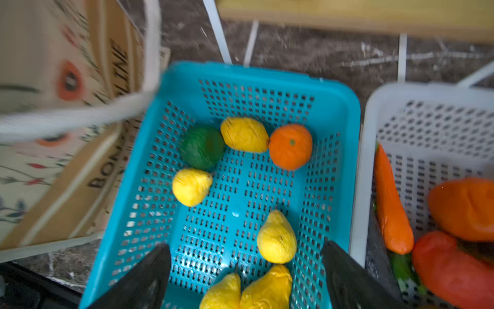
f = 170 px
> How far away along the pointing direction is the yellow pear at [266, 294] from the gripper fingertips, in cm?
5.6 centimetres
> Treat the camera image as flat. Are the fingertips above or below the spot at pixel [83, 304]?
Above
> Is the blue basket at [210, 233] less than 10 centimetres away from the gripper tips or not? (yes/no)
No
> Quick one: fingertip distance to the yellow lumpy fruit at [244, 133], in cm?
18.1 centimetres
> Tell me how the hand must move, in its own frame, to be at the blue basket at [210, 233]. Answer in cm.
5.9 centimetres left, 15.4 centimetres down, 14.0 centimetres forward
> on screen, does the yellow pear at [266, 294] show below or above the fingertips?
Below
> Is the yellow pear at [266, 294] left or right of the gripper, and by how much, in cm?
2.6 centimetres right
